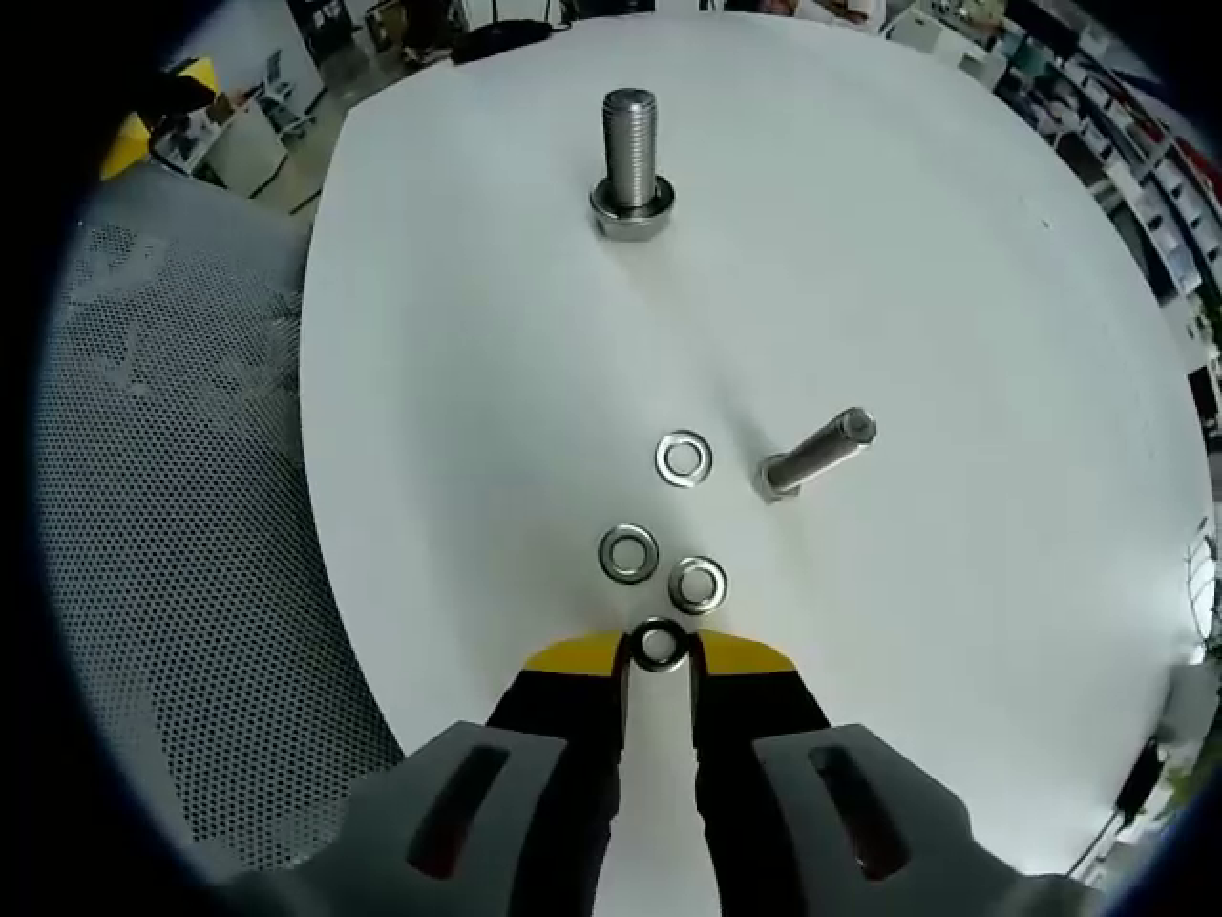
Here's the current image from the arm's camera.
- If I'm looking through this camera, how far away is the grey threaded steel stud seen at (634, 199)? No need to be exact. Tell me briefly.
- Depth: 142 millimeters.
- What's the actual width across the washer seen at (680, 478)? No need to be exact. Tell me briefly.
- 20 millimeters wide.
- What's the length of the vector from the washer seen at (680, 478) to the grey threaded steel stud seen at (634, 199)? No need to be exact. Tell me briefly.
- About 115 millimeters, straight-line.
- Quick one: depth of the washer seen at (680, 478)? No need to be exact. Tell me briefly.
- The depth is 139 millimeters.
